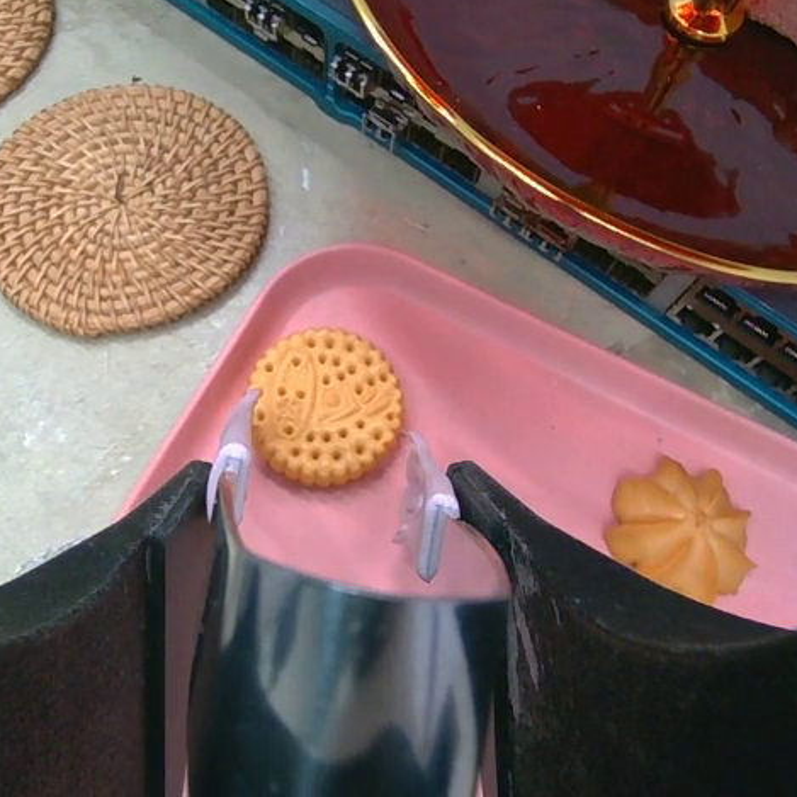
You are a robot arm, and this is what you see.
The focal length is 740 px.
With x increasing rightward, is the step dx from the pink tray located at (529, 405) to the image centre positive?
no
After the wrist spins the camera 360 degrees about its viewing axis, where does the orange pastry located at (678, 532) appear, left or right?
right
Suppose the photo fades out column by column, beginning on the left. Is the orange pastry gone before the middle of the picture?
no
